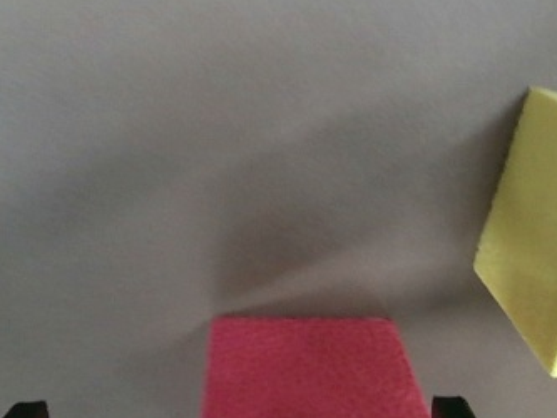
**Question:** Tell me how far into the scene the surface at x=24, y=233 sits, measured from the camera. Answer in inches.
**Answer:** Looks like 7.9 in.

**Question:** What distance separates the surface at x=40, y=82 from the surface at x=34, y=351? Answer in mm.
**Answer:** Estimated: 89 mm.

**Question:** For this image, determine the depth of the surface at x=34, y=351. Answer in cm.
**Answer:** 21.5 cm, roughly.

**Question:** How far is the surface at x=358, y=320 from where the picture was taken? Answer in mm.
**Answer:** Roughly 216 mm from the viewpoint.

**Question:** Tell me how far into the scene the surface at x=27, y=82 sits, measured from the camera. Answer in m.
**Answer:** Somewhere near 0.183 m.

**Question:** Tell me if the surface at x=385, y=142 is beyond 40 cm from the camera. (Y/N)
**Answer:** N

